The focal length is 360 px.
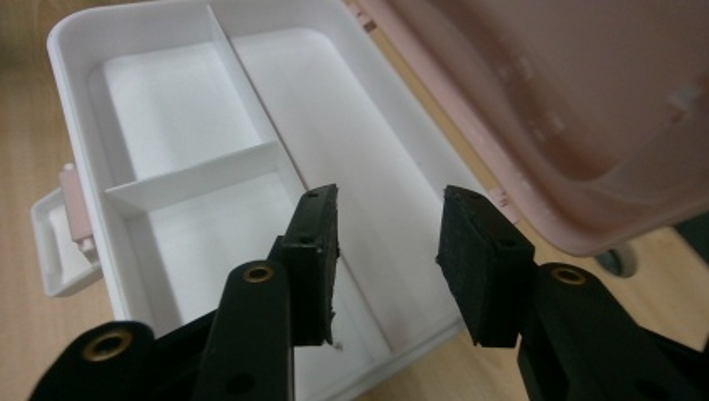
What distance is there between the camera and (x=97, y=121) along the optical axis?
0.18m

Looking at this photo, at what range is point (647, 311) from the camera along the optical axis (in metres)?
0.31

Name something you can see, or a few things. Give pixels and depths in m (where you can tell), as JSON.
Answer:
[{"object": "pink lid", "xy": [571, 109]}, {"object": "tray", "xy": [191, 126], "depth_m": 0.195}]

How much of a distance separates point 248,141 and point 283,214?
4.8cm

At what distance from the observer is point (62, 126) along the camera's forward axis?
0.29 metres

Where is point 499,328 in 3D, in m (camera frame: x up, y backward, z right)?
(-0.027, -0.076, 0.031)

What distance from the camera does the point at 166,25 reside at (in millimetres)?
204

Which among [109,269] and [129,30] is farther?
[129,30]

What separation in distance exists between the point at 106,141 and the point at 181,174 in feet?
0.17

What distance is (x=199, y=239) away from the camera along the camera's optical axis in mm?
169

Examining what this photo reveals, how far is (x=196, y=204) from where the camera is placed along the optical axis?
176 mm

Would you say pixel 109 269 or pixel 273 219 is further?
pixel 273 219

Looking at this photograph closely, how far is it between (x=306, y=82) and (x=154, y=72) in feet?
0.29

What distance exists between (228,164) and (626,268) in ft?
1.17

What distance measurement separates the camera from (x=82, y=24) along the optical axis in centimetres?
18.2

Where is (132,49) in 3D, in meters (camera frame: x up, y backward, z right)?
(0.086, -0.204, -0.125)

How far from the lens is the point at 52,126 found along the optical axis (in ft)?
0.96
